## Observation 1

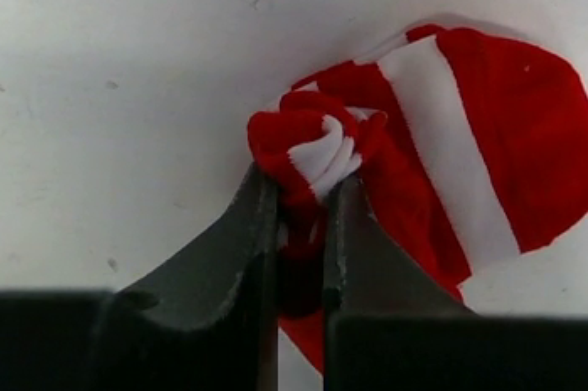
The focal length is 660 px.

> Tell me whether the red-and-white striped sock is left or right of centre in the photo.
right
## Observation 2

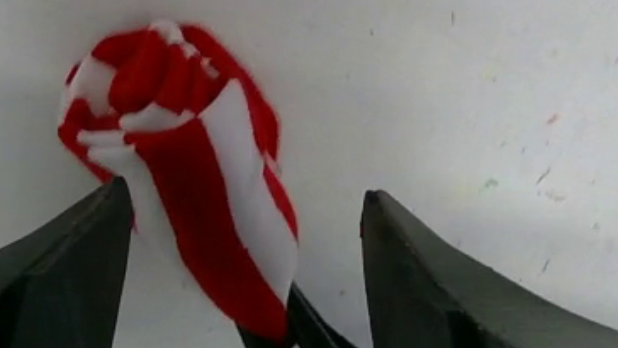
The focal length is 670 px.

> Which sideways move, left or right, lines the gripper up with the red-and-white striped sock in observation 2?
left
